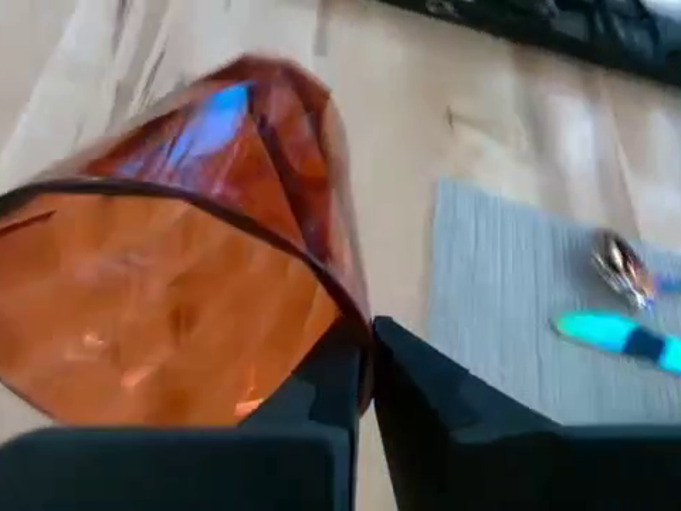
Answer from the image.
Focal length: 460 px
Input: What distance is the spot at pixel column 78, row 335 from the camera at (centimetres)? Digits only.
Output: 11.1
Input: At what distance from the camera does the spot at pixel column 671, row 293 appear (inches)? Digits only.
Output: 11.6
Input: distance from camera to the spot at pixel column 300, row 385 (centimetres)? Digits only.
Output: 6.9
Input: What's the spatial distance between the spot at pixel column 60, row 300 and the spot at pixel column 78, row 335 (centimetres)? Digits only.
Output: 1.0
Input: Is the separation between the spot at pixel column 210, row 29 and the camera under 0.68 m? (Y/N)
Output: Y.
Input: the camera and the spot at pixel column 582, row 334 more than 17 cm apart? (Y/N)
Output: Y.
